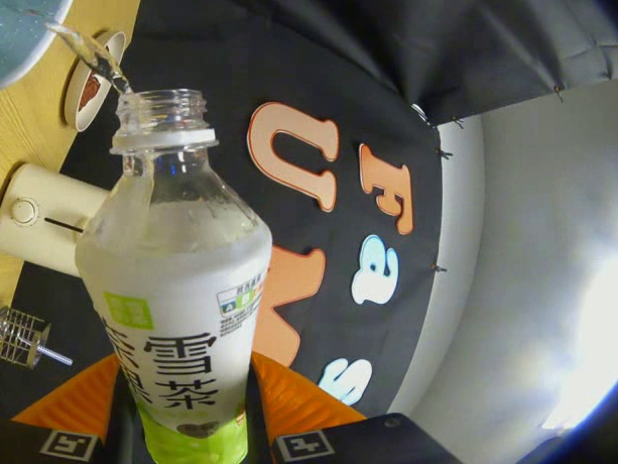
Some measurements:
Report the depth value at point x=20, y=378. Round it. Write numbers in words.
Thirty-nine centimetres.
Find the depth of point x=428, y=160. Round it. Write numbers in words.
One hundred forty-seven centimetres.
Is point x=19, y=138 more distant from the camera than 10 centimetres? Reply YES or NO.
YES.
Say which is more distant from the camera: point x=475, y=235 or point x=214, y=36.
Point x=475, y=235.
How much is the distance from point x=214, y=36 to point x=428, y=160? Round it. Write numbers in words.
One hundred eleven centimetres.
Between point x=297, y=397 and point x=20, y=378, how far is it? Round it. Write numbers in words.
Sixty-five centimetres.
